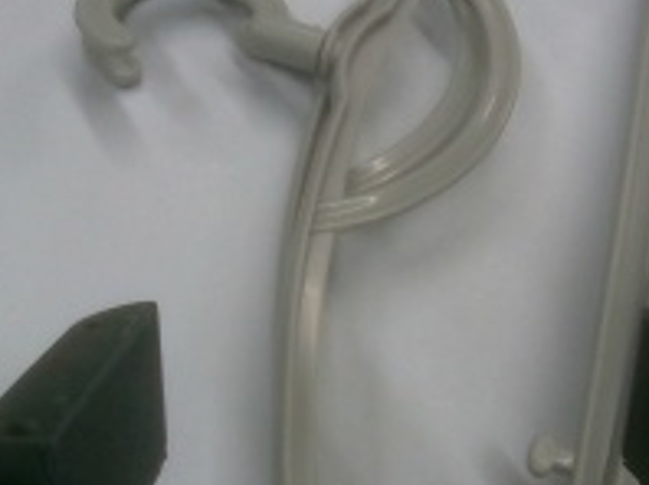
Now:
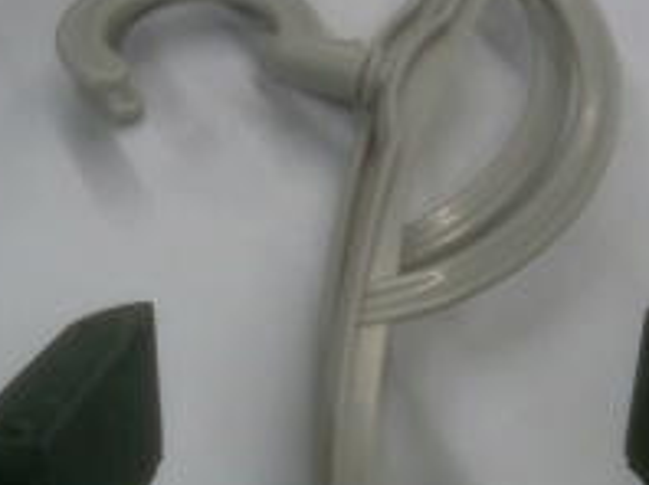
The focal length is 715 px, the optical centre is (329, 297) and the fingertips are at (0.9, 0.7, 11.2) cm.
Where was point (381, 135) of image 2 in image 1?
[333, 101]
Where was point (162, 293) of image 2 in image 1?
[153, 225]
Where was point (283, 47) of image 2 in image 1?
[257, 28]
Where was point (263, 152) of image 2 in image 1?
[238, 112]
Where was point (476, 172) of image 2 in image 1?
[408, 130]
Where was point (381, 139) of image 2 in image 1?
[333, 103]
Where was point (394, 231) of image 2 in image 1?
[340, 174]
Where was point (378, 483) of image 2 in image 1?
[322, 361]
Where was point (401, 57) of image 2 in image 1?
[351, 38]
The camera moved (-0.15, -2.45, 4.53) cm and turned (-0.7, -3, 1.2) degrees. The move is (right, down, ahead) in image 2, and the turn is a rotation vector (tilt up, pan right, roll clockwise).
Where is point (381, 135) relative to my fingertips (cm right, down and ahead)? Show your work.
Match in image 1: (333, 101)
Lens distortion: small
Corrected for the turn = (333, 101) rotated by (0.7, 3, -1.2) degrees = (366, 91)
Parallax in y = 91 − 135 = -44 px
Pixels from centre = 91 − 297 = -206 px
Depth = (focal length × move down − pixels from centre × move ahead) ÷ parallax = (715 × (-2.45) − (-206) × 4.53) ÷ (-44) = (-1751.75 − (-933.18)) ÷ (-44) = -818.57 ÷ (-44) = 18.6 cm
Right of the camera = (x − centre x) × depth ÷ focal length = (381 − 329) × 18.6 ÷ 715 = 1.4 cm
Down from the camera = (y − centre y) × depth ÷ focal length = (135 − 297) × 18.6 ÷ 715 = -4.2 cm
Offset = (right, down, depth) − fingertips = (1.4, -4.2, 18.6) − (0.9, 0.7, 11.2) = (0.5, -4.9, 7.4) cm
If I closed now, would that point be between the fingertips? no
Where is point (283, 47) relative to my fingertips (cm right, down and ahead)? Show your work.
Match in image 1: (257, 28)
Lens distortion: small
Corrected for the turn = (257, 28) rotated by (0.7, 3, -1.2) degrees = (289, 20)
Parallax in y = 20 − 47 = -27 px
Pixels from centre = 20 − 297 = -277 px
Depth = (focal length × move down − pixels from centre × move ahead) ÷ parallax = (715 × (-2.45) − (-277) × 4.53) ÷ (-27) = (-1751.75 − (-1254.81)) ÷ (-27) = -496.94 ÷ (-27) = 18.4 cm
Right of the camera = (x − centre x) × depth ÷ focal length = (283 − 329) × 18.4 ÷ 715 = -1.2 cm
Down from the camera = (y − centre y) × depth ÷ focal length = (47 − 297) × 18.4 ÷ 715 = -6.4 cm
Offset = (right, down, depth) − fingertips = (-1.2, -6.4, 18.4) − (0.9, 0.7, 11.2) = (-2.1, -7.1, 7.2) cm
If I closed now, would that point be between the fingertips? no
